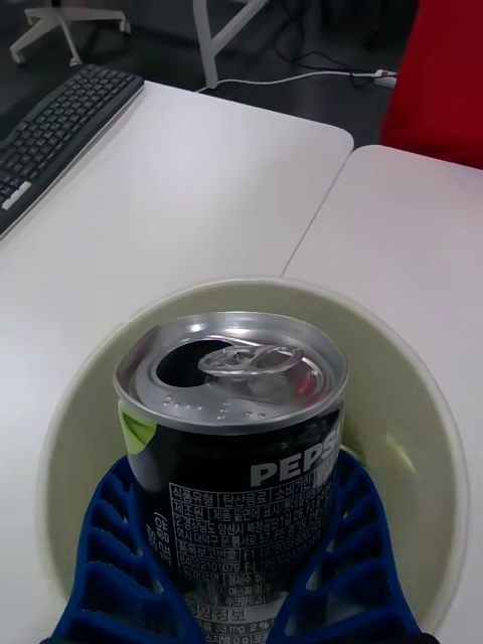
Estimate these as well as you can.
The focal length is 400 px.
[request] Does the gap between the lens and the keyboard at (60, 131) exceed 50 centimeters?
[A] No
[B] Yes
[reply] B
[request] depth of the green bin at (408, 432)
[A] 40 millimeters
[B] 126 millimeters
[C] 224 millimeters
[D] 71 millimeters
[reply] C
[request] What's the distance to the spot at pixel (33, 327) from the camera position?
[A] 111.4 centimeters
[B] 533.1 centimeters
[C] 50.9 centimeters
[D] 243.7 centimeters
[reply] C
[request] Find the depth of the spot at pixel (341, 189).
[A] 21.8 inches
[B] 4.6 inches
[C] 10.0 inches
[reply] A
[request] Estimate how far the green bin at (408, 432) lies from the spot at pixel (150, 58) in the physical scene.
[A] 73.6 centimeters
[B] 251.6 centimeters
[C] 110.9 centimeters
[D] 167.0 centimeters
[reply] B
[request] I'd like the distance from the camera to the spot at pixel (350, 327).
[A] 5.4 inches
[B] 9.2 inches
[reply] B
